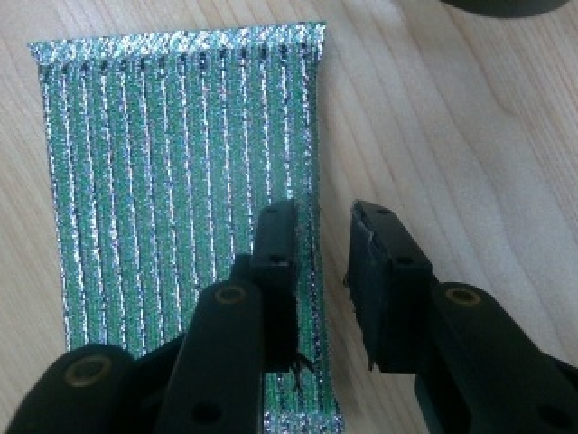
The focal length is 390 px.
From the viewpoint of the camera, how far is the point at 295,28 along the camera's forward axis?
0.123 m

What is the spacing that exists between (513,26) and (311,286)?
4.22 inches

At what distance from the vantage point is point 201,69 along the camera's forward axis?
0.109m

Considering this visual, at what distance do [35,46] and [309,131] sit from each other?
96 mm

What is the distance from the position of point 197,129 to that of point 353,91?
2.12 inches

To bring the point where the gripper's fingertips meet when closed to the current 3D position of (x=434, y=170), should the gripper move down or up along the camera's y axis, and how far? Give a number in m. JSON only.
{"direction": "up", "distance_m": 0.022}

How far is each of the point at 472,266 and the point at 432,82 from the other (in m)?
0.064

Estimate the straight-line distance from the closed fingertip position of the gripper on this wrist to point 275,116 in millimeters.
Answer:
39

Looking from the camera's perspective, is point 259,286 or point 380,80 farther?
point 380,80

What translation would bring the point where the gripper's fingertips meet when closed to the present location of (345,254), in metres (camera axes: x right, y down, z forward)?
(0.011, 0.006, 0.016)

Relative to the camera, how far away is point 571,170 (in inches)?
5.15

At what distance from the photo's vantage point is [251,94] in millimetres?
113

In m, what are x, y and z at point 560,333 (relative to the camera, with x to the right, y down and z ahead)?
(0.094, 0.040, 0.135)

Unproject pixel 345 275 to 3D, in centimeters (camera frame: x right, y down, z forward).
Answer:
(1.8, 1.9, 12.5)

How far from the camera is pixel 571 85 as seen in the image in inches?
5.06

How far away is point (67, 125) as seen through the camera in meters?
0.131

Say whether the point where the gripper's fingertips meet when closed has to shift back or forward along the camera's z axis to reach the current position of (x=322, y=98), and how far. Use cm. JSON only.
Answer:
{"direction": "forward", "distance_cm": 1.9}

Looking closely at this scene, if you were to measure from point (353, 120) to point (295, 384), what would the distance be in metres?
0.087

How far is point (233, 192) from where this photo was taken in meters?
0.115

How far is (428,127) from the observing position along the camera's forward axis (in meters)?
0.131

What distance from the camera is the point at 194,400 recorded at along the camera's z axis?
5.0cm

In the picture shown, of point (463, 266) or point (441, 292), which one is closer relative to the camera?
point (441, 292)

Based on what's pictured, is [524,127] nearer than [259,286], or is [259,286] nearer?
[259,286]

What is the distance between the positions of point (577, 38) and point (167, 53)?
12.9cm

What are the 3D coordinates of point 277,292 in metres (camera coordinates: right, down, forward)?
(-0.002, 0.015, 0.076)
